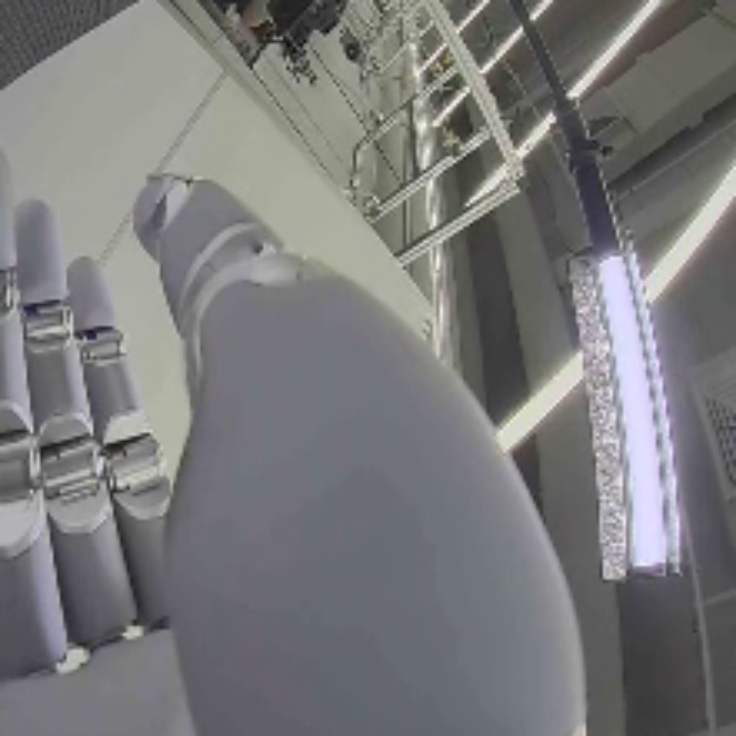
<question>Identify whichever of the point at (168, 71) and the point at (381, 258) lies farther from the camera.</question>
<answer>The point at (381, 258)</answer>
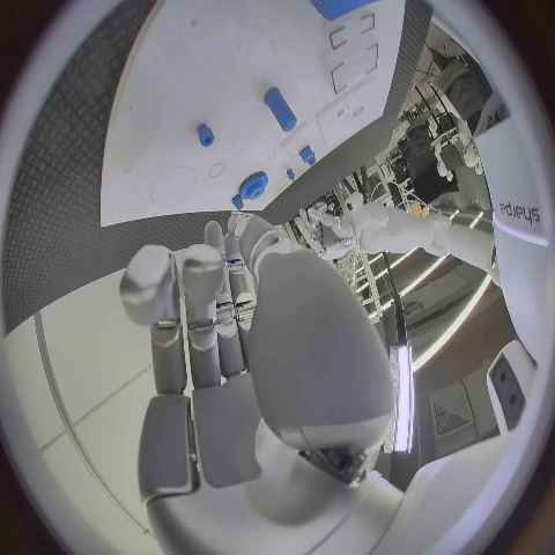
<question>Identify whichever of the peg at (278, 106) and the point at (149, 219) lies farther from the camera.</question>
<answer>The point at (149, 219)</answer>
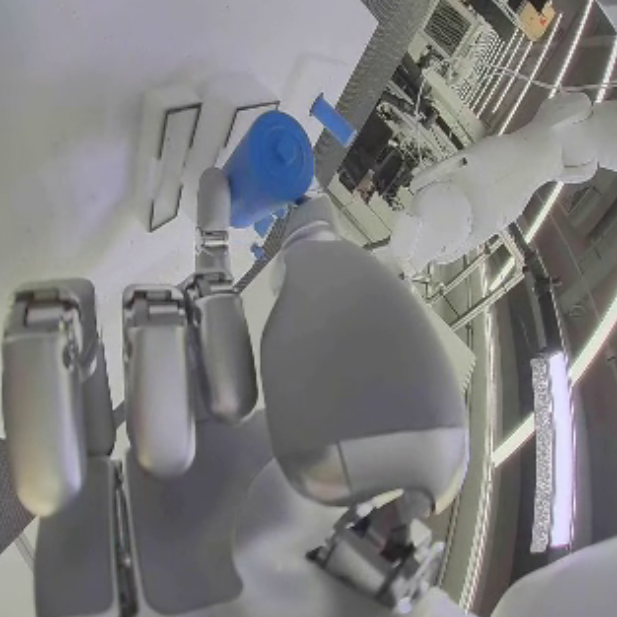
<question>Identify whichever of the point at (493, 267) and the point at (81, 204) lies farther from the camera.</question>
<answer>The point at (493, 267)</answer>
